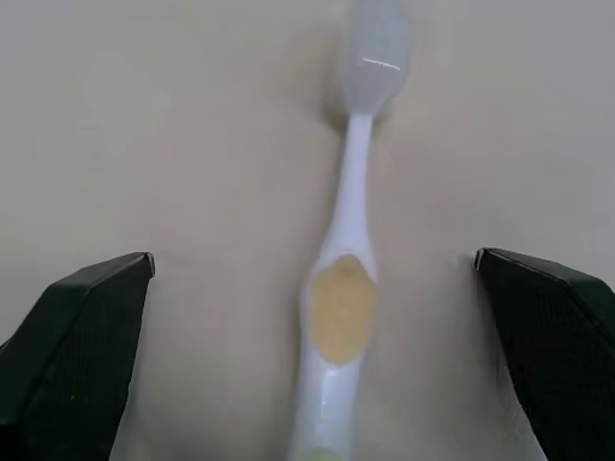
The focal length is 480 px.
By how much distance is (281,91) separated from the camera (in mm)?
120

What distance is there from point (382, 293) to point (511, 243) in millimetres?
34

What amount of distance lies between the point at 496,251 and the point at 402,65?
0.167 feet

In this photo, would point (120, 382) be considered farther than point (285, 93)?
No

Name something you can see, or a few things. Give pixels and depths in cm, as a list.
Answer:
- toothbrush (342, 304): 9.1 cm

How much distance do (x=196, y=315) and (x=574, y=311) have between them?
7.0 cm

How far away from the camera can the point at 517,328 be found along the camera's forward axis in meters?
0.085

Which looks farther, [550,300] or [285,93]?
[285,93]

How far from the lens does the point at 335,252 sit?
0.314 ft

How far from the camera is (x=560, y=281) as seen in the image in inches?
2.90

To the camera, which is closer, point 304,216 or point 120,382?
point 120,382

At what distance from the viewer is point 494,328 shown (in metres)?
0.103

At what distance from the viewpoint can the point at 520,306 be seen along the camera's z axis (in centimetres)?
8.4

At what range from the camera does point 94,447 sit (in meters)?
0.069

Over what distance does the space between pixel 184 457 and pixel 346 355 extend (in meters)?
0.036

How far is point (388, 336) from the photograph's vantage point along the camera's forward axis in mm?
99

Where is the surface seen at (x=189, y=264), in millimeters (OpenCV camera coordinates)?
(-26, 8, 105)

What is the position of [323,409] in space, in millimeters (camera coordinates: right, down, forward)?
(3, 32, 85)
